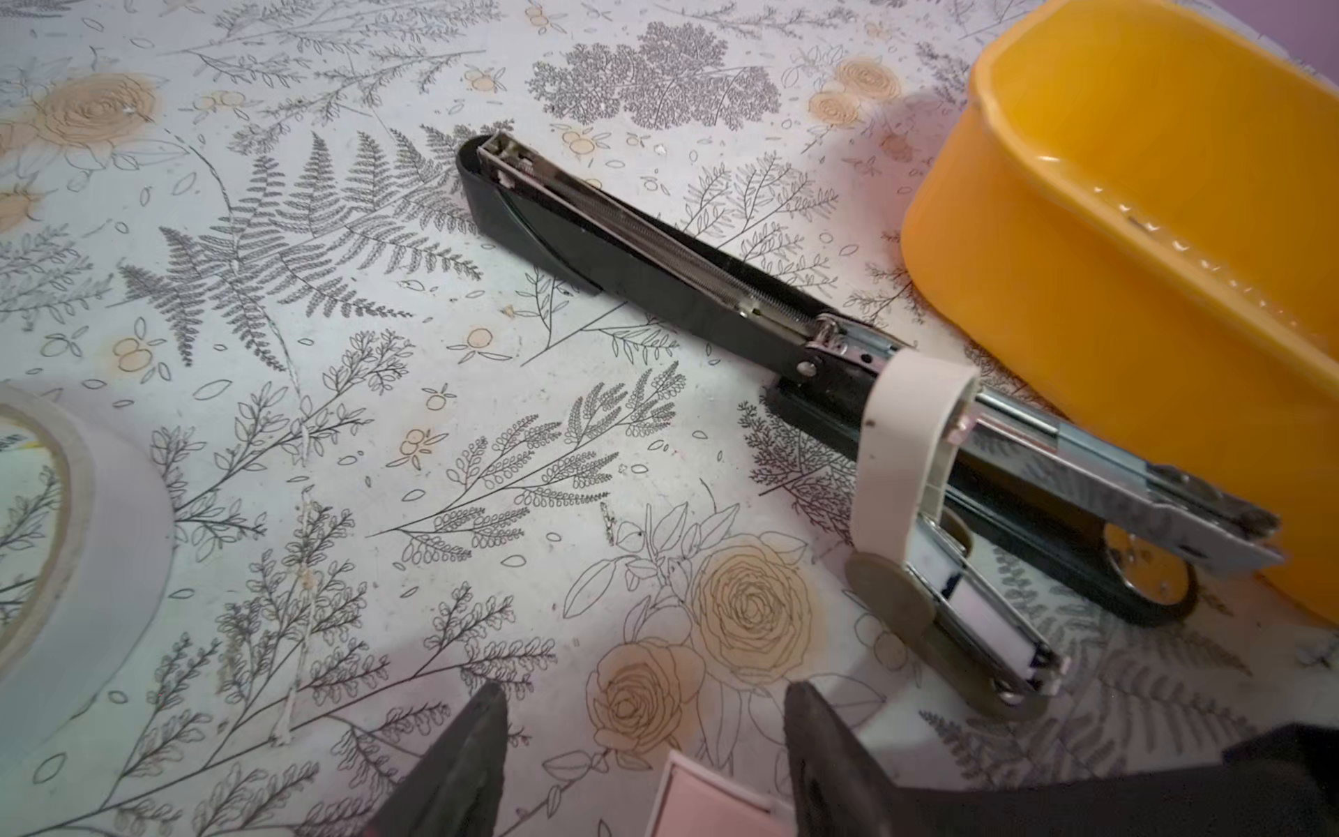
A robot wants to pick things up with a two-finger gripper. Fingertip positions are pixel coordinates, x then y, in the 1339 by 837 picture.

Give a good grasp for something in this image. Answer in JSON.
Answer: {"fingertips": [[792, 382], [982, 527]]}

